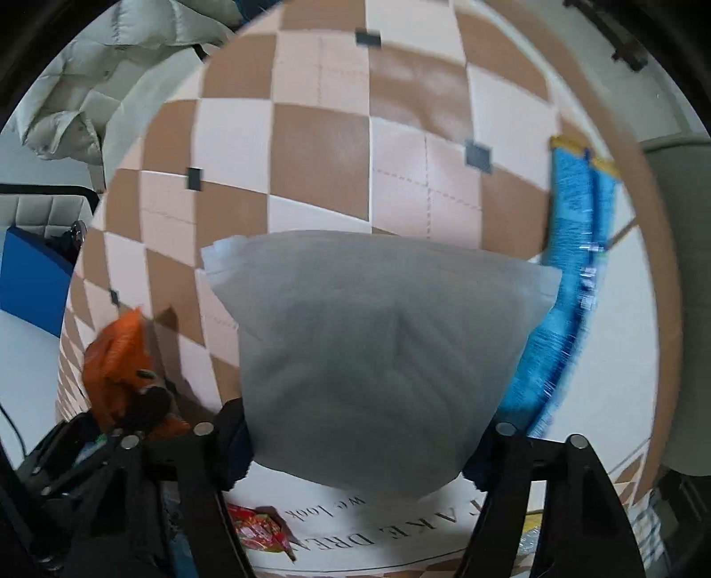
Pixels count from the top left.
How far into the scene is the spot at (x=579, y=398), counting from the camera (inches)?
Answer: 4.5 inches
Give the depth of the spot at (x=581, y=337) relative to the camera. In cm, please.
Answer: 8.8 centimeters
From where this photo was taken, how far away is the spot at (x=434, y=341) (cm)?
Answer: 8.0 centimeters
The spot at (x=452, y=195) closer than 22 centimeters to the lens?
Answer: yes
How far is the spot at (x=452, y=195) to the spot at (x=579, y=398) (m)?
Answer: 0.139 meters
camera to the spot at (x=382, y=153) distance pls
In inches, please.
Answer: 4.0 inches
